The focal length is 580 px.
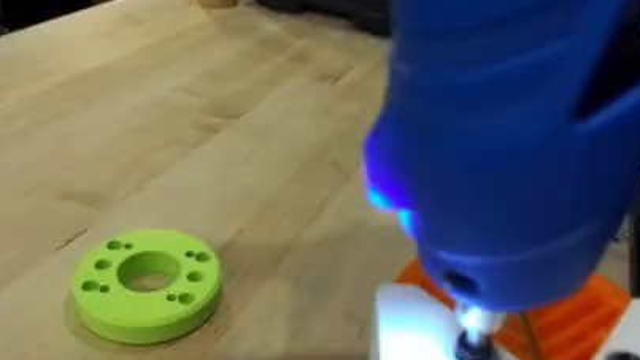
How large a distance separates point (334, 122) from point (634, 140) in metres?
0.495

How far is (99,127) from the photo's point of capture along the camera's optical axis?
542 millimetres

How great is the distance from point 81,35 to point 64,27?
0.031 metres

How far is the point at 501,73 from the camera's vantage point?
10.8cm

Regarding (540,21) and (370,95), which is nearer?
(540,21)

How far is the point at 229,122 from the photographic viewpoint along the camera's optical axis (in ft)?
1.890

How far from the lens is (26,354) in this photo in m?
0.327

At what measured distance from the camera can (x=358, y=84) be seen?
2.261ft

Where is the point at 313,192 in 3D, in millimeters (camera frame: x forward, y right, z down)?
(491, -5, 11)

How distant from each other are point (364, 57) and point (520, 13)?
2.215 ft

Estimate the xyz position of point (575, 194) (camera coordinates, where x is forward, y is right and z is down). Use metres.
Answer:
(0.116, 0.053, 0.003)

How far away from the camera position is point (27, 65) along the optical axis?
63.2 cm

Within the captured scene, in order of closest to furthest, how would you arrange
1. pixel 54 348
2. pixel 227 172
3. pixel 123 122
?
pixel 54 348 < pixel 227 172 < pixel 123 122

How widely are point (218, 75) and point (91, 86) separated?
0.134 m

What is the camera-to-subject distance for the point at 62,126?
0.537m

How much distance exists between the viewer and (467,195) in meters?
0.122

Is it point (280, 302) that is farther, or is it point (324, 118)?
point (324, 118)

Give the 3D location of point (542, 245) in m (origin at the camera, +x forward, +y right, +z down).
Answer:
(0.126, 0.050, 0.015)

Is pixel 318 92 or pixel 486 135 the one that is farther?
pixel 318 92

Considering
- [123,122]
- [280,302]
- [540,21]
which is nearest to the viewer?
[540,21]

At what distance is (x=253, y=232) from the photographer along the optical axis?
0.437 m

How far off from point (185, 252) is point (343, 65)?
420mm
